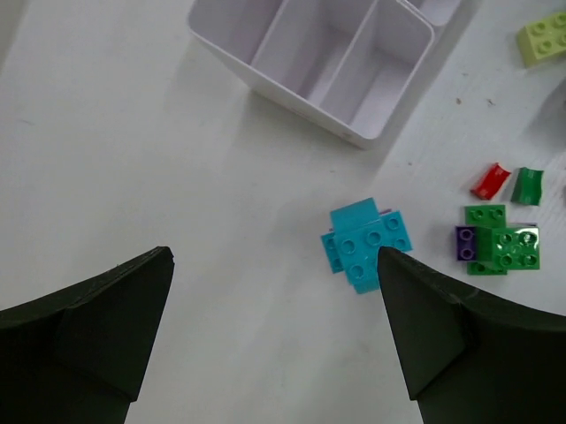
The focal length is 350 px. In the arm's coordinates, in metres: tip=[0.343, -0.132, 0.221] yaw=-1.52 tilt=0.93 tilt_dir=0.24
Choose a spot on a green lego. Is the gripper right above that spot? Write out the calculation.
Green lego: at (527, 193)
Where the gripper would land: (319, 239)
Gap right in the picture ≈ 0.171 m
Gap up in the picture ≈ 0.038 m
Picture right, in the arm's axes = (cos(yaw), sin(yaw)) = (cos(-1.52), sin(-1.52)) = (0.051, -0.999)
Picture up, in the arm's axes = (-sin(yaw), cos(yaw)) = (0.999, 0.051)
Move = gap right * picture right + gap up * picture up = 0.171 * (0.051, -0.999) + 0.038 * (0.999, 0.051) = (0.047, -0.169) m
Target = tip + move = (0.343, -0.132) + (0.047, -0.169) = (0.390, -0.301) m
Length of the move = sqrt(0.047^2 + (-0.169)^2) = 0.175 m
Lined up (within 0.02 m)? 0.175 >= 0.02, so no
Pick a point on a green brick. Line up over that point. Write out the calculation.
Green brick: at (490, 215)
Where the gripper would land: (319, 239)
Gap right in the picture ≈ 0.143 m
Gap up in the picture ≈ 0.019 m
Picture right, in the arm's axes = (cos(yaw), sin(yaw)) = (cos(-1.52), sin(-1.52)) = (0.051, -0.999)
Picture up, in the arm's axes = (-sin(yaw), cos(yaw)) = (0.999, 0.051)
Move = gap right * picture right + gap up * picture up = 0.143 * (0.051, -0.999) + 0.019 * (0.999, 0.051) = (0.026, -0.142) m
Target = tip + move = (0.343, -0.132) + (0.026, -0.142) = (0.369, -0.274) m
Length of the move = sqrt(0.026^2 + (-0.142)^2) = 0.144 m
Lined up before the move (within 0.02 m)? 0.144 >= 0.02, so no
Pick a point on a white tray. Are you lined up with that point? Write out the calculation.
White tray: at (363, 37)
Where the gripper would land: (319, 239)
Gap right in the picture ≈ 0.036 m
Gap up in the picture ≈ 0.154 m
Picture right, in the arm's axes = (cos(yaw), sin(yaw)) = (cos(-1.52), sin(-1.52)) = (0.051, -0.999)
Picture up, in the arm's axes = (-sin(yaw), cos(yaw)) = (0.999, 0.051)
Move = gap right * picture right + gap up * picture up = 0.036 * (0.051, -0.999) + 0.154 * (0.999, 0.051) = (0.156, -0.028) m
Target = tip + move = (0.343, -0.132) + (0.156, -0.028) = (0.499, -0.160) m
Length of the move = sqrt(0.156^2 + (-0.028)^2) = 0.158 m
Lined up (within 0.02 m)? 0.158 >= 0.02, so no
